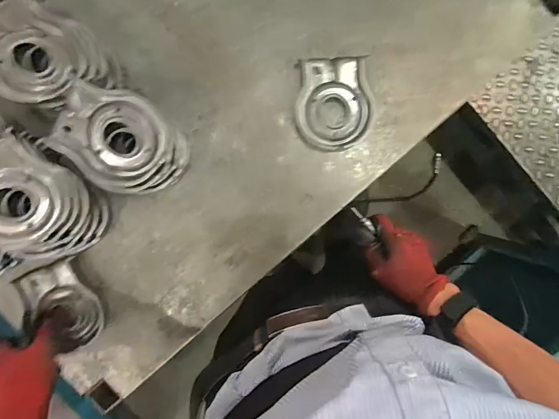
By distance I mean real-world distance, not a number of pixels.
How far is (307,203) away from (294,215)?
0.026 m

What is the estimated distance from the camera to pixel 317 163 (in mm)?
494

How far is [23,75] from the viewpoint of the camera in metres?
0.437

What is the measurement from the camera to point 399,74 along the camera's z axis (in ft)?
1.602

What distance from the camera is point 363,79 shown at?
469 mm

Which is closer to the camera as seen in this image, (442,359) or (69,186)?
(442,359)

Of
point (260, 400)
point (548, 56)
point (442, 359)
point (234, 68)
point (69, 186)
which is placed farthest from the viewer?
point (548, 56)

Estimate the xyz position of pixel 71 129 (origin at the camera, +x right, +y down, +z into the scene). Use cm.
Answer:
(-23.5, -9.1, 42.0)

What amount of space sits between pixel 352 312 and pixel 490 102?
0.839 m

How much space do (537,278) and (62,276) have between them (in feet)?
3.199

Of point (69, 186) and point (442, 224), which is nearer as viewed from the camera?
point (69, 186)

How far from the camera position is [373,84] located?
1.596ft

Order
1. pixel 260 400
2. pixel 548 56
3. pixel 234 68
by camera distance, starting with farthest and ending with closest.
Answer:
pixel 548 56, pixel 234 68, pixel 260 400

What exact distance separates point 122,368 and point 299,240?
0.317 meters

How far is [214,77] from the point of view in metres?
0.505

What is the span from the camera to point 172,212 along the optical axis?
516 mm

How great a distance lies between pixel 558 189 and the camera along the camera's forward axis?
3.008ft

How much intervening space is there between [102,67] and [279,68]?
0.730 feet

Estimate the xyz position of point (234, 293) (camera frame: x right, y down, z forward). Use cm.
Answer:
(-6.4, 12.1, 51.9)

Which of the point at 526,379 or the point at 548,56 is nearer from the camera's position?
the point at 526,379

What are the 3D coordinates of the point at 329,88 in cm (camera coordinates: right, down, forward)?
(6.9, -16.5, 48.1)

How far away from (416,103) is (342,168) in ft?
0.456

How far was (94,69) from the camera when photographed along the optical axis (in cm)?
44.5
